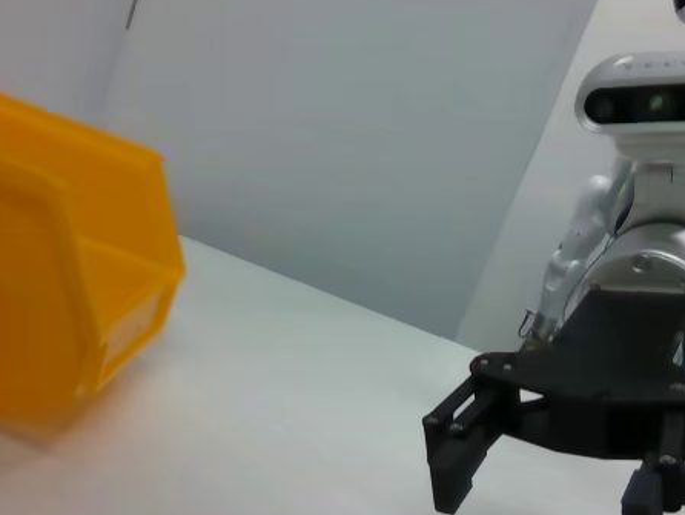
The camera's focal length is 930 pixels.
the spot at <407, 172> distance from the spot at <392, 200> (mm):
29
more distant: the spot at <172, 283> or the spot at <392, 200>:
spot at <392, 200>
point-to-point distance the spot at <28, 255>–the spot at <416, 505> (mm):
237
the spot at <72, 179>-to-spot at <343, 192> depth gap (mm):
366
closer: the spot at <28, 255> or the spot at <407, 172>:
spot at <28, 255>
